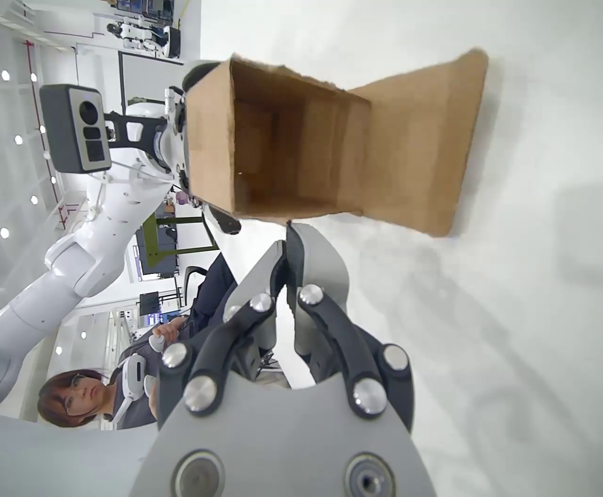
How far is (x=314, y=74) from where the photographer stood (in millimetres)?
173

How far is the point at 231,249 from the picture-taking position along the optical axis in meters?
0.461

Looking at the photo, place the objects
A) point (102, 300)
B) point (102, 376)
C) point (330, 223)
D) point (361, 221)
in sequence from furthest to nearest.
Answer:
point (102, 300), point (102, 376), point (330, 223), point (361, 221)

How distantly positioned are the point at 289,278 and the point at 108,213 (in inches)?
14.38

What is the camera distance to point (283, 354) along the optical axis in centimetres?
30.4

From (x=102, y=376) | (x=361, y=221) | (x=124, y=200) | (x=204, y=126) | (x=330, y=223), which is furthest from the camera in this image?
(x=102, y=376)

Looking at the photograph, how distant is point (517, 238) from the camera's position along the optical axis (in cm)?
8.1

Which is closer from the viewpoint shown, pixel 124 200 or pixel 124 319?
pixel 124 200

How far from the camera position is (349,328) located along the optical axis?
6.9 cm

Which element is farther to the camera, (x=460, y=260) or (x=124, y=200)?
(x=124, y=200)

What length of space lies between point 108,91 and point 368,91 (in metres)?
6.683

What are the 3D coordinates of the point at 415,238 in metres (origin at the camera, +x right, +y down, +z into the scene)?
(0.067, 0.003, 0.119)

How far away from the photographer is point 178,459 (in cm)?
4.3

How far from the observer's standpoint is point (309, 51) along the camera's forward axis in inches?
6.84

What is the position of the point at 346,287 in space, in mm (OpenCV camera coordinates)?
(23, 23, 95)

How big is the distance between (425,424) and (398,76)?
201mm

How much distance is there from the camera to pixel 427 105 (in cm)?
9.9

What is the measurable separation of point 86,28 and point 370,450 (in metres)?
6.727

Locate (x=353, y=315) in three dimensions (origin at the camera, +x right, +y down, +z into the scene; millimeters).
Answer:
(47, 63, 171)

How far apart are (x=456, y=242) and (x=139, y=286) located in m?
6.143

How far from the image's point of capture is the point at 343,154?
0.464 feet

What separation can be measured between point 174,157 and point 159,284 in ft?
17.999

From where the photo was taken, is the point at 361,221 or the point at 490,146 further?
the point at 361,221
